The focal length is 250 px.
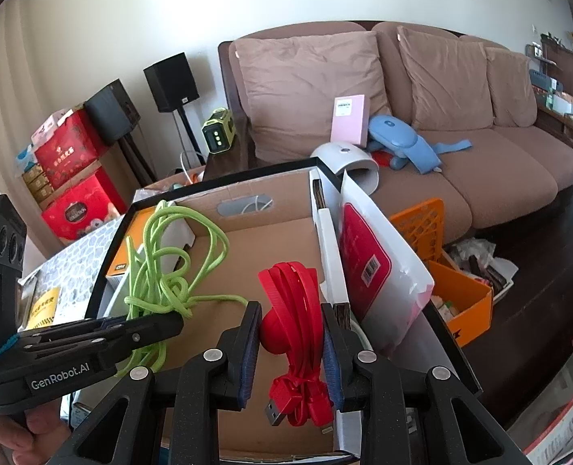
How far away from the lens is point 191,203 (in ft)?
0.931

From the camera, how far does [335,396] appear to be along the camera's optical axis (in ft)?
0.226

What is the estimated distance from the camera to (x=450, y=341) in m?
0.126

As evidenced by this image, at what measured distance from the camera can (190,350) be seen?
18.8cm

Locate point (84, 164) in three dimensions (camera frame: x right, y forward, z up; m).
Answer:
(-0.735, 0.664, 0.259)

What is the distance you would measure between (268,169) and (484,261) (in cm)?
84.8

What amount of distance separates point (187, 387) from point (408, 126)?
798mm

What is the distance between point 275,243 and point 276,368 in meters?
0.141

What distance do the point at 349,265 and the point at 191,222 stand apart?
0.195 m

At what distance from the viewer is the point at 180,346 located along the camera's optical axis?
0.192 metres

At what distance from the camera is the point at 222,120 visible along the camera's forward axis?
561mm

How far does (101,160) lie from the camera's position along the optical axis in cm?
70.1

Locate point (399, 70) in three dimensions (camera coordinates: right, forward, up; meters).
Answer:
(0.464, 0.798, 0.683)

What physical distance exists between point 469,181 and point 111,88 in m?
1.239

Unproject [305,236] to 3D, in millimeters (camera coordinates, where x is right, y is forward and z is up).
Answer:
(21, 272, -4)

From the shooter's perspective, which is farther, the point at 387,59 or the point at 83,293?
the point at 387,59

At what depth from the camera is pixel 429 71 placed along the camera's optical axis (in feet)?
2.494

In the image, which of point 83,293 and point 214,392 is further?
point 83,293

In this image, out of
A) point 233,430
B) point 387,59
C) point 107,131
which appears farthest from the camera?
point 387,59

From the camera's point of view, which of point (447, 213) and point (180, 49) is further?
point (180, 49)

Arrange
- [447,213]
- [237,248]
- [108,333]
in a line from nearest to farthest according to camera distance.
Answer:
[108,333] < [237,248] < [447,213]

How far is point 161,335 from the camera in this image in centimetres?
13.6

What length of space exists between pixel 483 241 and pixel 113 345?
101.9cm
